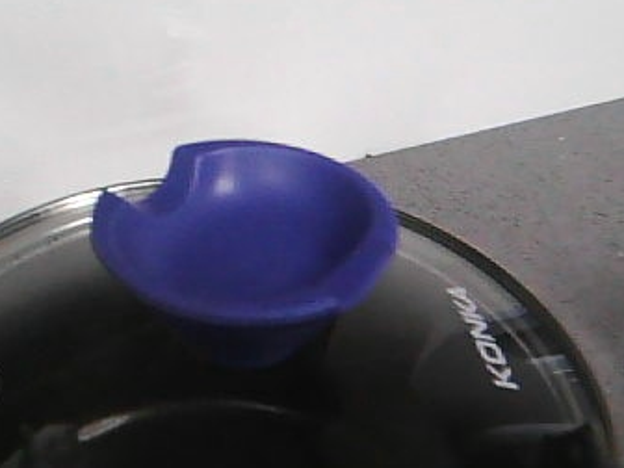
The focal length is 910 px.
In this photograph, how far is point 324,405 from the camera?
193mm

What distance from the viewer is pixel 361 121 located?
0.551 meters

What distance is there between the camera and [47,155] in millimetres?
446

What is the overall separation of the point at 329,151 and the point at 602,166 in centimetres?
18.6

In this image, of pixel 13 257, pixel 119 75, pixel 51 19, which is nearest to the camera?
pixel 13 257

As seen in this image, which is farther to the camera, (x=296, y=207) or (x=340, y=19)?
(x=340, y=19)

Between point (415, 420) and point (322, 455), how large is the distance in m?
0.023

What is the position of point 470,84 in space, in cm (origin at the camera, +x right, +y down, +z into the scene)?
(10.1, -9.6, 58.5)

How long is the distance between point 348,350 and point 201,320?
59 mm

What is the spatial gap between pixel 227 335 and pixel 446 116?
0.449 metres

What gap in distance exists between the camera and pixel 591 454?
105mm

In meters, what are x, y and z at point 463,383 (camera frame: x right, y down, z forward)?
(0.034, 0.033, 0.204)

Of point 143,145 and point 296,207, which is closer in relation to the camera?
point 296,207

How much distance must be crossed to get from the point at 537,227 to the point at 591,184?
2.70 inches

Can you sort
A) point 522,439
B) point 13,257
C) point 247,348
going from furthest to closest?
1. point 13,257
2. point 522,439
3. point 247,348

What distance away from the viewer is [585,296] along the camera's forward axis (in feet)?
1.601

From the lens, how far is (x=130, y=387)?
0.192 m

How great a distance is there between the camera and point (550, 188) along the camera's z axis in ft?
1.868

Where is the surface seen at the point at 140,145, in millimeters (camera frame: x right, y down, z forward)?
(-88, -45, 471)

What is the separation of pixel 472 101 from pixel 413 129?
48mm

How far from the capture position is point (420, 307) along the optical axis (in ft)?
0.746

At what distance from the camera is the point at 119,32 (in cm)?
42.9

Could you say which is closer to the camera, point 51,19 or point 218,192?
point 218,192
